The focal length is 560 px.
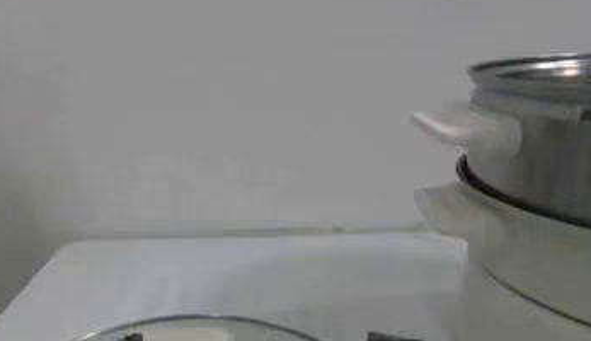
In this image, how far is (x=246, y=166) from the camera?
0.693 m

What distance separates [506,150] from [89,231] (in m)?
0.537

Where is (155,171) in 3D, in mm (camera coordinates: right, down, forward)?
(-176, 1, 686)

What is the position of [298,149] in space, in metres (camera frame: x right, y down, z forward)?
(0.001, -0.025, 0.691)

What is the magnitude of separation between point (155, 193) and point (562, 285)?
19.46 inches

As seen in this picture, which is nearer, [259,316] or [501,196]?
[501,196]

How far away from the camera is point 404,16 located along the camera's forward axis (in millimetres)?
660

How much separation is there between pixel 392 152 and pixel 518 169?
0.362 m

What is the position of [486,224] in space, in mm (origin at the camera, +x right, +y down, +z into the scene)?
(114, 33, 354)

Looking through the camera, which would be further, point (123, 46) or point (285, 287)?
point (123, 46)

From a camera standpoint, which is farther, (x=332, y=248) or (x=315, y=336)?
(x=332, y=248)

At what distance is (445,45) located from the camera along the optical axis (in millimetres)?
671

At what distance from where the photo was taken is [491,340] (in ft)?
1.224

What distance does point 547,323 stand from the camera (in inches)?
13.00

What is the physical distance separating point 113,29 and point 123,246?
0.259 m

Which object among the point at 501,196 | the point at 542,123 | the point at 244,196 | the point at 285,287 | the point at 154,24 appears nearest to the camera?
the point at 542,123

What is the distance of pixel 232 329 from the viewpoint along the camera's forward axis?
0.476 m

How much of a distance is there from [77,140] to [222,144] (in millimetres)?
180

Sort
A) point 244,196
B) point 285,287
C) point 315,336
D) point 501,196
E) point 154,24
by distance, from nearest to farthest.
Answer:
1. point 501,196
2. point 315,336
3. point 285,287
4. point 154,24
5. point 244,196

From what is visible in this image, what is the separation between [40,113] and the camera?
0.659 metres

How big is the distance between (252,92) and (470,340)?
382 millimetres

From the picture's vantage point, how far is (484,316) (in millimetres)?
381

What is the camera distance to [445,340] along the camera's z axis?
48.0 cm
